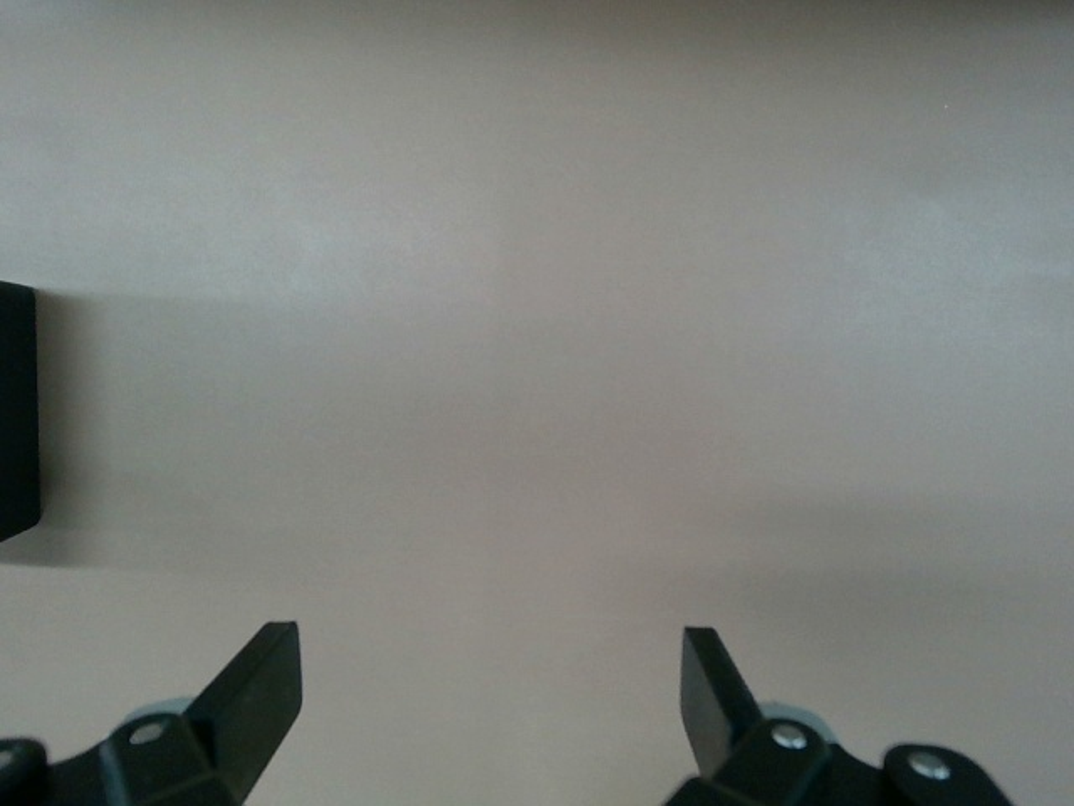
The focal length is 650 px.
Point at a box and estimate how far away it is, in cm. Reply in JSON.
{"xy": [15, 413], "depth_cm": 55.9}
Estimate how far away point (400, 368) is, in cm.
57.3
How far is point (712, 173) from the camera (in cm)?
54.5
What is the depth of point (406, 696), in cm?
60.5
